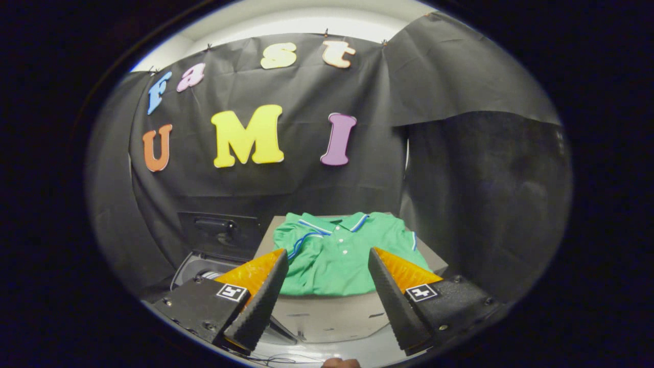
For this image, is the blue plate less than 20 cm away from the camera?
Not in the image.
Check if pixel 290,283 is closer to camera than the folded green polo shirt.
Yep.
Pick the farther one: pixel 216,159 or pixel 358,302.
Pixel 216,159.
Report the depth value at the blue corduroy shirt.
Not visible.
